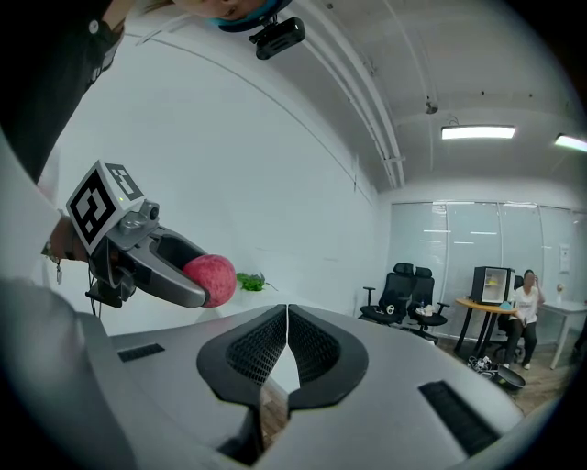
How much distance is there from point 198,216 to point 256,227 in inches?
12.38

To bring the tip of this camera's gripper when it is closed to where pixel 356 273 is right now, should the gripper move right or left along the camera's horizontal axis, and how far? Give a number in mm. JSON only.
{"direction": "right", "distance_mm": 902}

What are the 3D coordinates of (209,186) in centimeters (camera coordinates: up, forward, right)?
(24.3, 60.1, -41.3)

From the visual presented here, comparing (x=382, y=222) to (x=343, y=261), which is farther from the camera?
(x=382, y=222)

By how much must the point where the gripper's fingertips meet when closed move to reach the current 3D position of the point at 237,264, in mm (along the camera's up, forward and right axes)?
(-103, 604, -298)

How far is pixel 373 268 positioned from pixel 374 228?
75.4 cm

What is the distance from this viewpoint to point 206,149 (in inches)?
22.35

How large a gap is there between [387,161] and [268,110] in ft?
6.005

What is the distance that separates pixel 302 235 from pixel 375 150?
253.4 cm

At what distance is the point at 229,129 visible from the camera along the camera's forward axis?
0.628 m

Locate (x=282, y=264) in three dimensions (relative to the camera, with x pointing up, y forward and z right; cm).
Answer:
(-19.5, 92.0, -7.8)

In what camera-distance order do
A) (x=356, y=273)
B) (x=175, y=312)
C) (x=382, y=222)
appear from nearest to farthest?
(x=175, y=312) < (x=356, y=273) < (x=382, y=222)

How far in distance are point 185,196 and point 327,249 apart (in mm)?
1159

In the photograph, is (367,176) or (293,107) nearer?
(293,107)

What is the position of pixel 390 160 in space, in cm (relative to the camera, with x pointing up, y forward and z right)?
(111.3, 164.0, 141.8)

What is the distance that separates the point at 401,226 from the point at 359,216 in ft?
3.777

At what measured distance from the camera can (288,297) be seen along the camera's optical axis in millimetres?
901

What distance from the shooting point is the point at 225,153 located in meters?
0.632

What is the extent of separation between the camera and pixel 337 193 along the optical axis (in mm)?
1368

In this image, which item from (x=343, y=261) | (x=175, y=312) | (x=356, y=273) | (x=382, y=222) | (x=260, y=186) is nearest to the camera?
(x=175, y=312)

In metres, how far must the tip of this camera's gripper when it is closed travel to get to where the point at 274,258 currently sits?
0.784

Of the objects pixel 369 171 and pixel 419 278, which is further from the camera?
pixel 369 171

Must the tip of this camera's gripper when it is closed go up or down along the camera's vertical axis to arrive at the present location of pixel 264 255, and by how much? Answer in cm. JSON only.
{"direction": "down", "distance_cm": 6.7}

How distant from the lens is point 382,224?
2.394 metres

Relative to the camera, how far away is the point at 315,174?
1118 mm

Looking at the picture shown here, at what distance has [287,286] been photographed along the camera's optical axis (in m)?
0.960

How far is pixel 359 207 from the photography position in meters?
1.778
